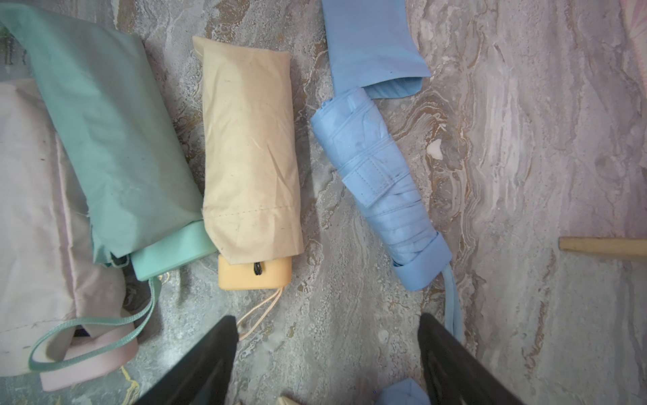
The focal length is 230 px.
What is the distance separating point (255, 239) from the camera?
0.152 metres

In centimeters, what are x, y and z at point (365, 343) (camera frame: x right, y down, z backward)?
(3.7, 12.0, -20.1)

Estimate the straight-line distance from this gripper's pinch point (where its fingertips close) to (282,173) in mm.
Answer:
106

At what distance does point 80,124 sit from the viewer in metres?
0.138

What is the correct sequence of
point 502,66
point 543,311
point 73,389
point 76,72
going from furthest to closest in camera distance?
1. point 502,66
2. point 543,311
3. point 73,389
4. point 76,72

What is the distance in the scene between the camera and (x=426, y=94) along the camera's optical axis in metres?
0.244

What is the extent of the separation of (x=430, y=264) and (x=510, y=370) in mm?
142

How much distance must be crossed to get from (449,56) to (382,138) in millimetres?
157

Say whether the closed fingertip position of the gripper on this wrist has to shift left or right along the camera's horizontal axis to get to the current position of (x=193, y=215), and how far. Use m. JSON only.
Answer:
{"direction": "left", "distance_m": 0.094}

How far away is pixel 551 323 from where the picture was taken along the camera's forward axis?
0.232m

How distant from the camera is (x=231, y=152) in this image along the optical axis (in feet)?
0.522

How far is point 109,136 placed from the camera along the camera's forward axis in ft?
0.460

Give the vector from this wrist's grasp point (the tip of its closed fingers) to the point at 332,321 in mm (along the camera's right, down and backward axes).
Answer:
(7, 50, -104)

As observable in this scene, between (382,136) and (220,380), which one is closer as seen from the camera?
(220,380)

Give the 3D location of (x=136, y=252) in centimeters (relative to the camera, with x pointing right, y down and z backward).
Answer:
(-12.6, 3.4, -15.2)

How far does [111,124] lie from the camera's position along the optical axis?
0.142 meters

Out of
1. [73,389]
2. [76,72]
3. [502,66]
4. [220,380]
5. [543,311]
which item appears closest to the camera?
[220,380]

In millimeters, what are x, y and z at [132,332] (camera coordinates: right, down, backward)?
(-129, 84, -153)

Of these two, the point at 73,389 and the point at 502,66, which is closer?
the point at 73,389

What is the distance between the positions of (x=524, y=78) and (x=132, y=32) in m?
0.414

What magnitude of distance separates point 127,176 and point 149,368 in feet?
0.458

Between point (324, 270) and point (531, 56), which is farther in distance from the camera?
point (531, 56)

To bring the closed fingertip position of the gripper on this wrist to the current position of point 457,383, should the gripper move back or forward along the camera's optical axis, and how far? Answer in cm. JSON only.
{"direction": "back", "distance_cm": 2.7}

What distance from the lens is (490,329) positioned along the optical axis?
221mm

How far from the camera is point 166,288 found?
18.3 centimetres

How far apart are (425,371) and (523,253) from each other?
22.6cm

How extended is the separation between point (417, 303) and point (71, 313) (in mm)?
253
